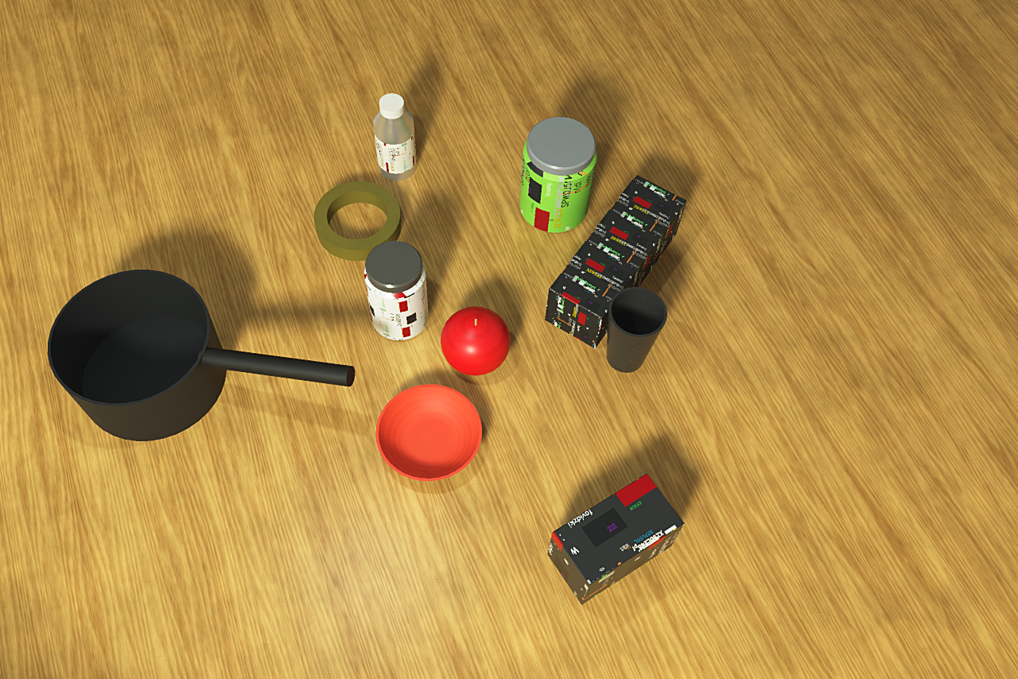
### Verify: the box at (x=614, y=538) has smaller depth from the camera than the cup at (x=636, y=320).
yes

### Which is the more faraway one, the surface at (x=877, y=199) or the surface at (x=132, y=490)?
the surface at (x=877, y=199)

### What's the distance to the surface at (x=643, y=478) from the camera position? Answer in m.
~1.008 m

### What is the depth value of the bottle at (x=394, y=139)? Answer in m.
~1.216 m

### So how far away from us is the surface at (x=81, y=354) in this picture? Answer in m.
~1.114 m

### Quick one: depth of the surface at (x=530, y=187)? Answer in m.
~1.191 m

### Distance of the surface at (x=187, y=303) from the lens? Answer in m.
~1.125 m

### How much distance separates the camera from the surface at (x=86, y=461)? Answer in m.
~1.075 m

